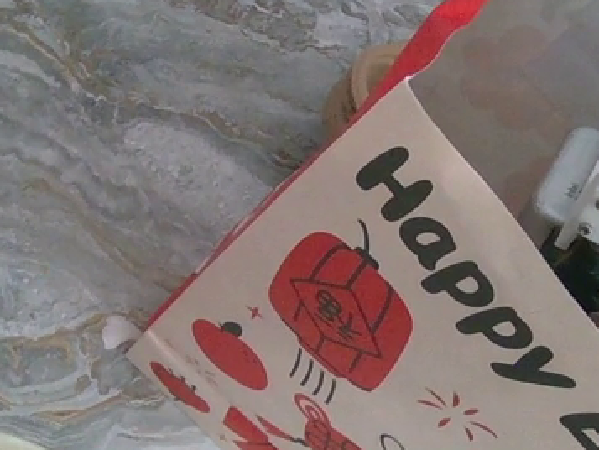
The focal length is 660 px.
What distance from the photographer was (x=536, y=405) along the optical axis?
16.6 cm

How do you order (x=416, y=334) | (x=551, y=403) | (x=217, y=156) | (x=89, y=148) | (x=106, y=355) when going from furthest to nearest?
(x=217, y=156) → (x=89, y=148) → (x=106, y=355) → (x=416, y=334) → (x=551, y=403)

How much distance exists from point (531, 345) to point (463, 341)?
2.0cm

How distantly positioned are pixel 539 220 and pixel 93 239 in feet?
0.856

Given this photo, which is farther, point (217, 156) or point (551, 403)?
point (217, 156)

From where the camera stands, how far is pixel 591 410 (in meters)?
0.154

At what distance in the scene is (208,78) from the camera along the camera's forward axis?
44.2cm

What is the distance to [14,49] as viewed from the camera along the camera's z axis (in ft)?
1.270

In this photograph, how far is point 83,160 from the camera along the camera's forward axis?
38.0cm

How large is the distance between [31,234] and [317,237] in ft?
0.718

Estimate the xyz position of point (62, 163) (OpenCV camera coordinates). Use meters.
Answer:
(-0.132, -0.033, 0.374)

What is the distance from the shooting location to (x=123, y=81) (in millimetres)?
412

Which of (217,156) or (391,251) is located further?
(217,156)

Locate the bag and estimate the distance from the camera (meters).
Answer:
[473,390], 0.180 meters

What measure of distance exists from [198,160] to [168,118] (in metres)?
0.032

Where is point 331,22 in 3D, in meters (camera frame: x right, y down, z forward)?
(0.025, -0.152, 0.517)

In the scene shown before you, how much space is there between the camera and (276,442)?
0.298 m

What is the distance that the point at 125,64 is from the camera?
1.367 ft
